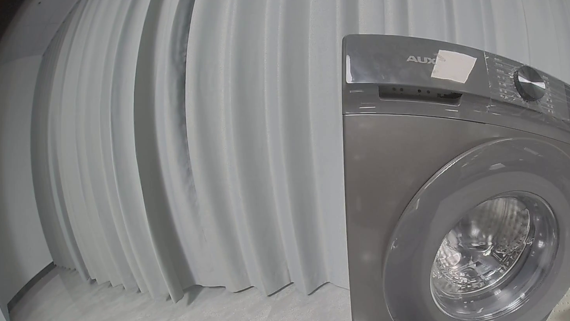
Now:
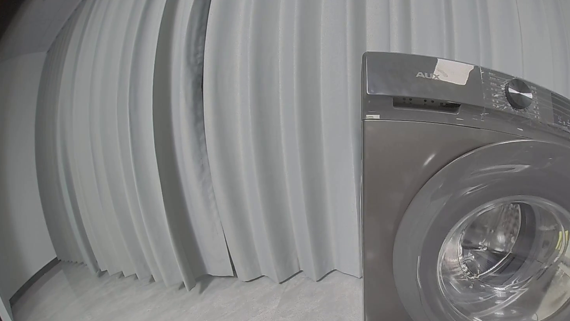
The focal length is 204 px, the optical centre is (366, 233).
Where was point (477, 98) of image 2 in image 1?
[482, 87]
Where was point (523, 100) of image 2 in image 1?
[535, 90]
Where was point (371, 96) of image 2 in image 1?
[353, 85]
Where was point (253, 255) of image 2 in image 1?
[242, 263]
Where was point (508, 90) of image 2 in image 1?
[517, 78]
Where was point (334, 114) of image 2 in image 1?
[323, 112]
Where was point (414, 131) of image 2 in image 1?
[405, 127]
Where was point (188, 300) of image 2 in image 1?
[177, 309]
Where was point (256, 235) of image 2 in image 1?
[244, 242]
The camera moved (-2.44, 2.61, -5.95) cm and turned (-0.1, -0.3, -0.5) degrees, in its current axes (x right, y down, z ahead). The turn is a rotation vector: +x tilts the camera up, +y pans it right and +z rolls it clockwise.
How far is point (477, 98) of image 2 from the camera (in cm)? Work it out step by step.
In image 1: (482, 87)
Lens distortion: too large to triangulate
Depth by eye ≈ 29.1 cm
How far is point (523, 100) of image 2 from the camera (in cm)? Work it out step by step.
In image 1: (535, 90)
Lens distortion: too large to triangulate
Depth by eye ≈ 27.8 cm
